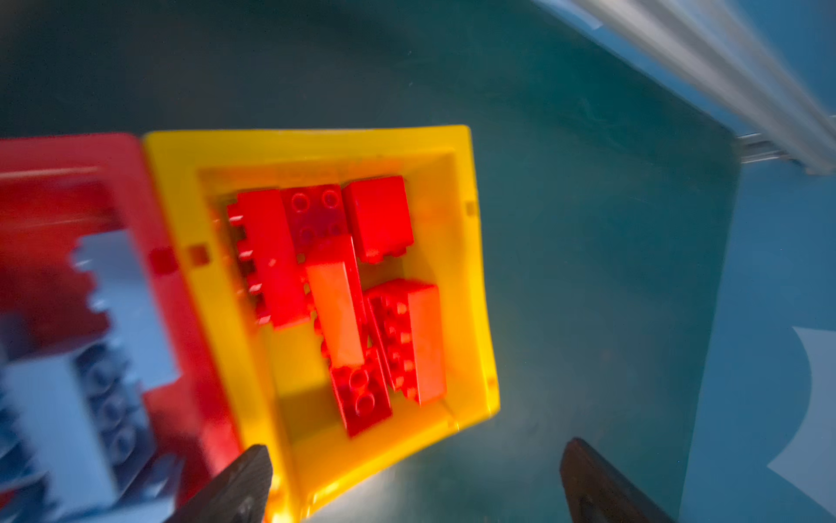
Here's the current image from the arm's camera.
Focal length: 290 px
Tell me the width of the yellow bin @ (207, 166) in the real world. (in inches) 5.0 in.
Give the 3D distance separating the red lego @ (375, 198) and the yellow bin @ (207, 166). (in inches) 3.3 in.
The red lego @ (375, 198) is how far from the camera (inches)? 6.6 in.
